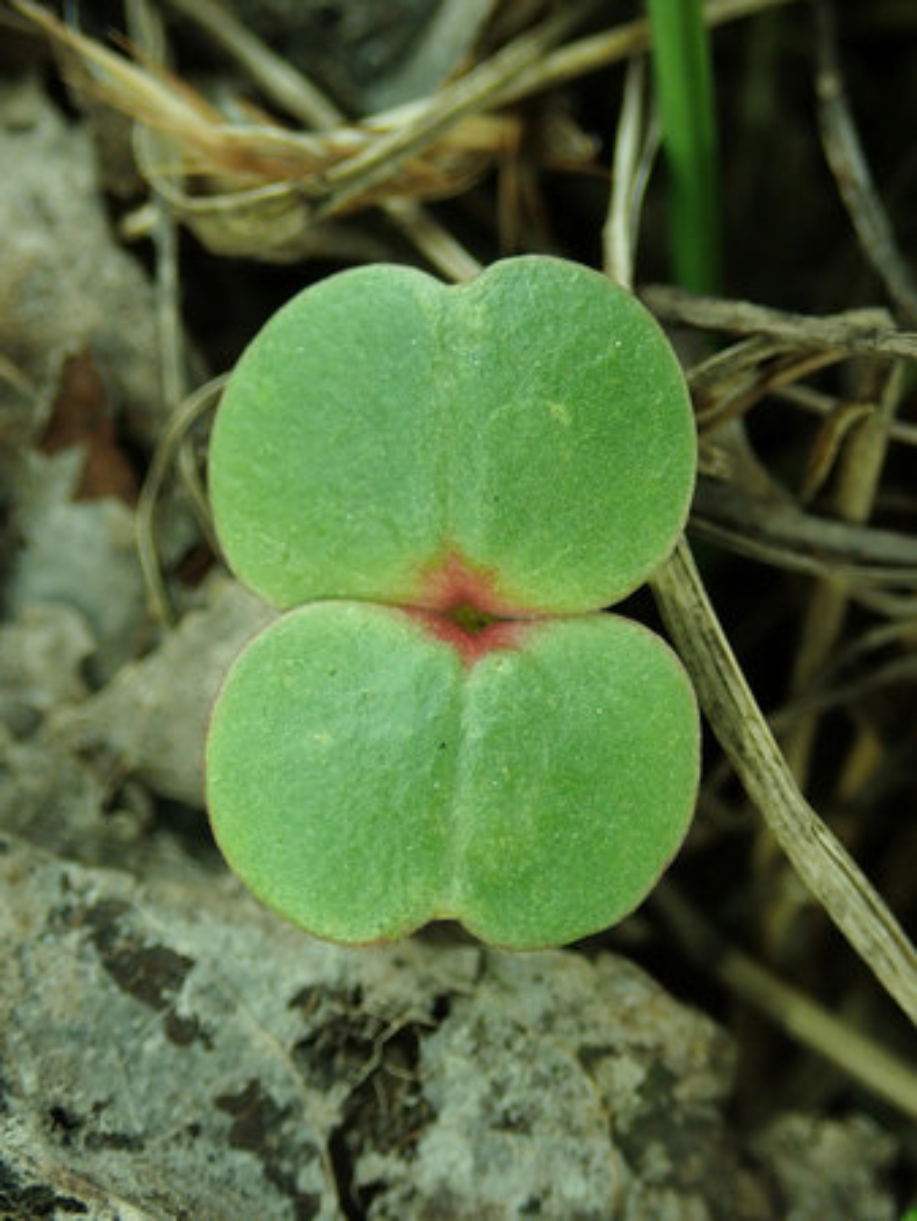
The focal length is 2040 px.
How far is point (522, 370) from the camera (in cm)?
6.2
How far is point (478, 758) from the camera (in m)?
0.06
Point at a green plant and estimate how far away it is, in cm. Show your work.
Pixel: (454, 606)
Edge pixels: (449, 915), (465, 286)
Size in pixels = sqrt((465 - 449)**2 + (915 - 286)**2) = 629 px
Physical size ~ 1.9 cm
Distance from the camera = focal length * physical size / size in pixels = 2040 * 1.9 / 629 = 6.2 cm
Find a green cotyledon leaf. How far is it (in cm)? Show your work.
Pixel: (451, 771)
Edge pixels: (207, 771), (695, 777)
Size in pixels = sqrt((695 - 207)**2 + (777 - 771)**2) = 488 px
Physical size ~ 1.5 cm
Distance from the camera = focal length * physical size / size in pixels = 2040 * 1.5 / 488 = 6.3 cm
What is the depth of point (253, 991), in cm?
6.7
